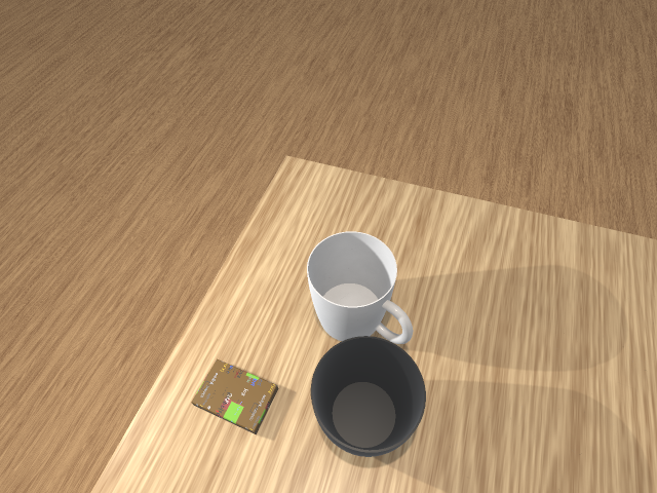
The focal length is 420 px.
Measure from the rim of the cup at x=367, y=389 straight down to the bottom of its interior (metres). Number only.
0.08
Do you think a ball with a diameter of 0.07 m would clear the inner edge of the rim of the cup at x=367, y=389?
Yes.
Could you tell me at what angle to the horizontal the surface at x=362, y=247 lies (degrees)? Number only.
88
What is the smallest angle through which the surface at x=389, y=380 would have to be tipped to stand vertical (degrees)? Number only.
19
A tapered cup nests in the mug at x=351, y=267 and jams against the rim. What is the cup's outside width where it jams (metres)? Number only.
0.09
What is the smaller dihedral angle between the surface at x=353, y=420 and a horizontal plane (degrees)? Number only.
0
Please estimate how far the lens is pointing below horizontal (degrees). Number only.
54
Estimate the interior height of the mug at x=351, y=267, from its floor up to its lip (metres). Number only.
0.09
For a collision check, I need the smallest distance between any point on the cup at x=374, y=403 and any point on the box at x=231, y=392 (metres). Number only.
0.05
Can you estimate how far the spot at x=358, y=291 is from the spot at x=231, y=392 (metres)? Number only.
0.18
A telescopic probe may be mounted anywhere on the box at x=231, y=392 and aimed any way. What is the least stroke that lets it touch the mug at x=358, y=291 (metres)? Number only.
0.08
